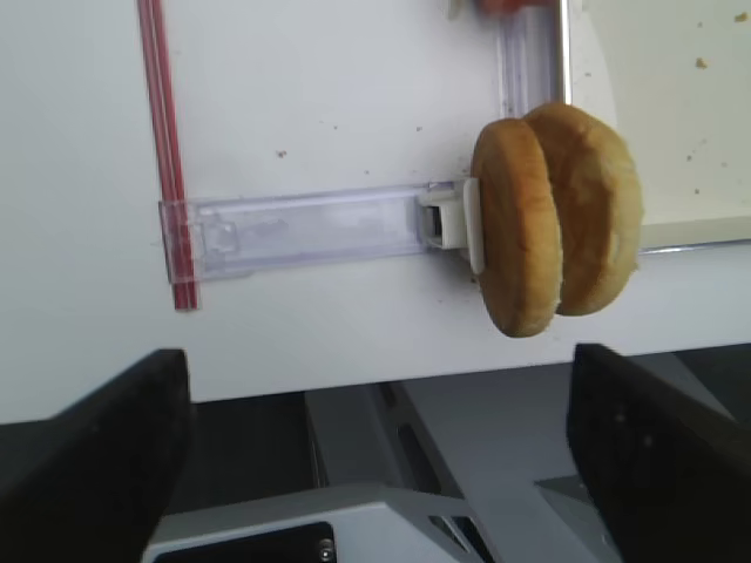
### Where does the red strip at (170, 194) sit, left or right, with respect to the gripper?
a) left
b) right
a) left

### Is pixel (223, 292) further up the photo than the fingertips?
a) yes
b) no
a) yes

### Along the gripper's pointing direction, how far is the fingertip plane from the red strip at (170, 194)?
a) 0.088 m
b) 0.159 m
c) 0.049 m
b) 0.159 m

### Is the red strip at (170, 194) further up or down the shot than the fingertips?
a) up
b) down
a) up

